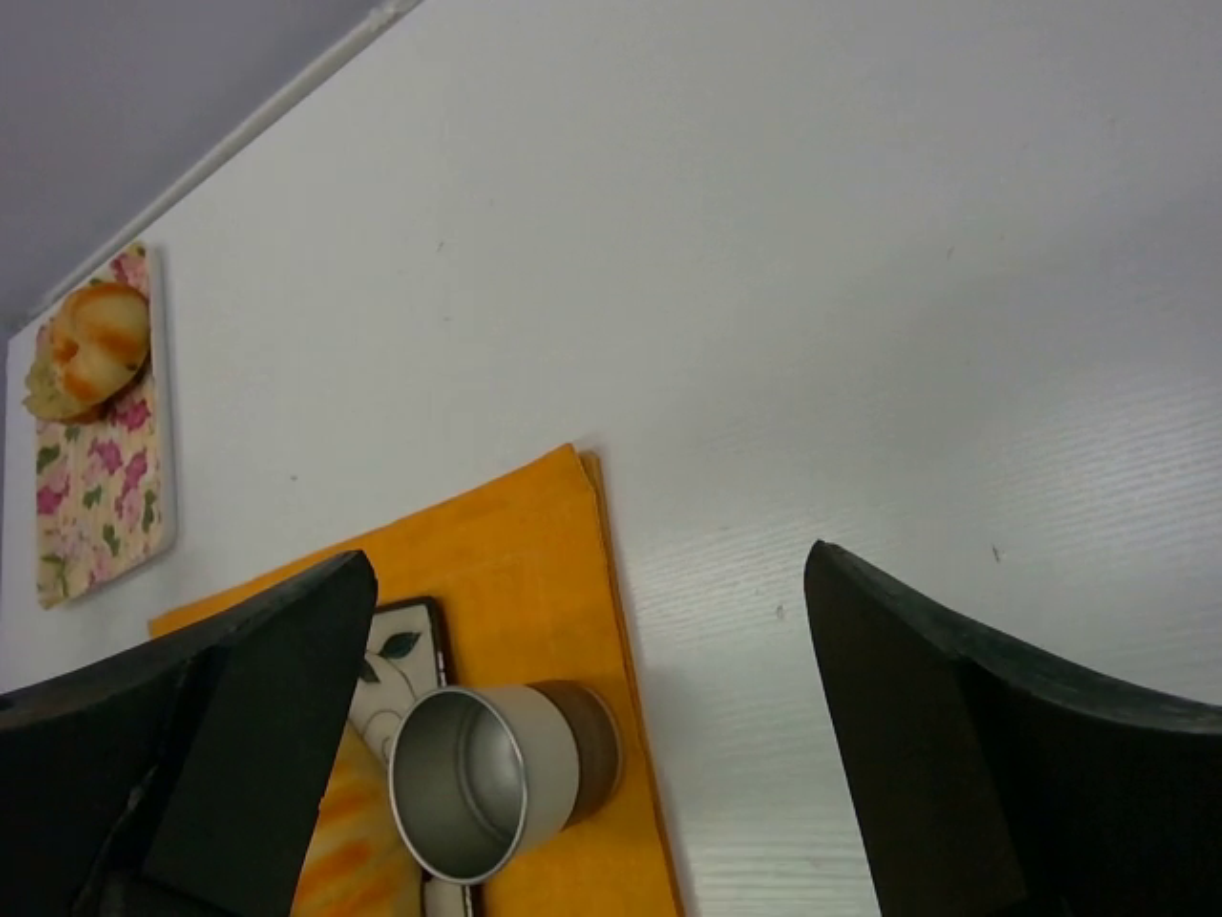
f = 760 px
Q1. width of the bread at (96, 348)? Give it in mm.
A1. 78 mm

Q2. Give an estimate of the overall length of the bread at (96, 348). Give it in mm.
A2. 131 mm

